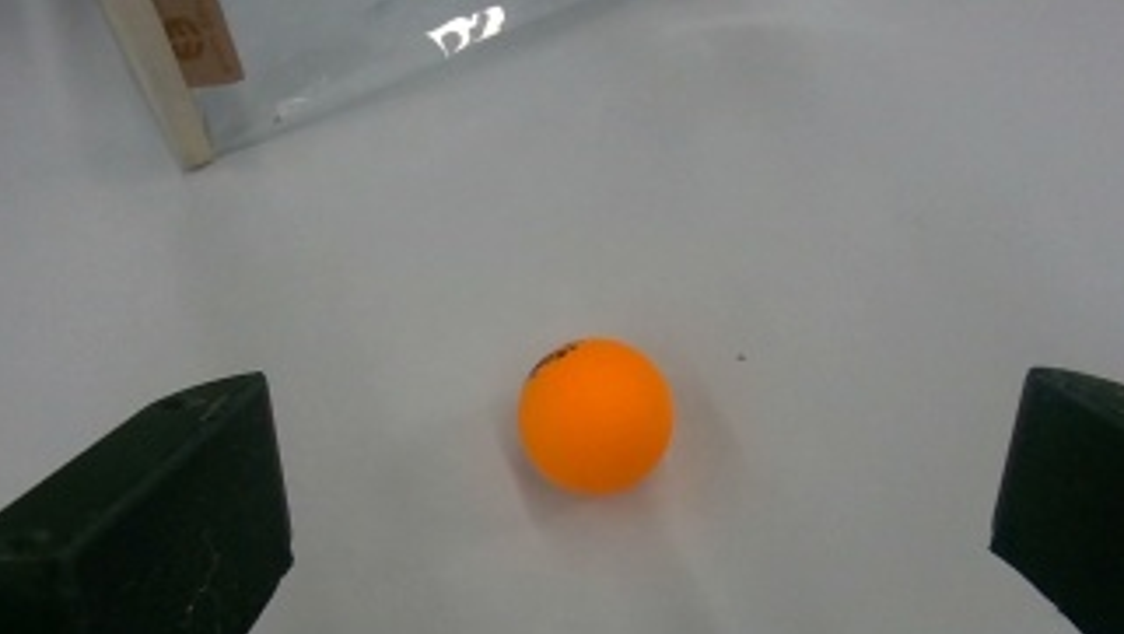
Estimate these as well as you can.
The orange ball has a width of 3.7cm.
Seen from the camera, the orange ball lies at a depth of 18.0cm.
